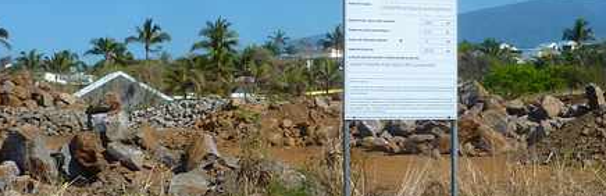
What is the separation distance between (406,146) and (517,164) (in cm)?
1213

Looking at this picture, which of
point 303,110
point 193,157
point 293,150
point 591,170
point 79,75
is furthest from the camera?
point 79,75

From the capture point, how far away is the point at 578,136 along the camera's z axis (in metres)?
20.2

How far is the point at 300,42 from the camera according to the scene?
1579 centimetres

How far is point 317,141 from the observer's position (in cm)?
2426

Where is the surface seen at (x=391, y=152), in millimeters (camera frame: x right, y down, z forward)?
(1640, 1006, 21526)

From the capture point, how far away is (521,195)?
27.8ft

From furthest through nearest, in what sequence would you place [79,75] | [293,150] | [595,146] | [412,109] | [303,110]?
[79,75], [303,110], [293,150], [595,146], [412,109]

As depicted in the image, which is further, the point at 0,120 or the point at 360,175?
the point at 0,120

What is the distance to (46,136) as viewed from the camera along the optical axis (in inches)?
1045

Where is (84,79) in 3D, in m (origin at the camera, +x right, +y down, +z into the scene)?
(-9.90, -0.80, 54.04)

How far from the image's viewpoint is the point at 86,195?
10144 millimetres

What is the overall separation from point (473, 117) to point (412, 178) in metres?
15.7

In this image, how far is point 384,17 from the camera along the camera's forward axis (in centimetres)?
747

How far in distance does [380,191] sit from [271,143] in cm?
1443

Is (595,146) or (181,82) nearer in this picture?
(595,146)

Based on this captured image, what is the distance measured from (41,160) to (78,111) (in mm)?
18335

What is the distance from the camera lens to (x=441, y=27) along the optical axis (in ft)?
25.0

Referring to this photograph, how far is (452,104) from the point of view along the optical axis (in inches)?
303

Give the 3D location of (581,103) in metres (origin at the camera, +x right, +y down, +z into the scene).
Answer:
(7.14, 0.13, 29.34)

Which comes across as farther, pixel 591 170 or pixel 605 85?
pixel 605 85

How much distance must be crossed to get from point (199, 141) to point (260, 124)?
6.51 metres

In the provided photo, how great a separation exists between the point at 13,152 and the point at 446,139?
758cm
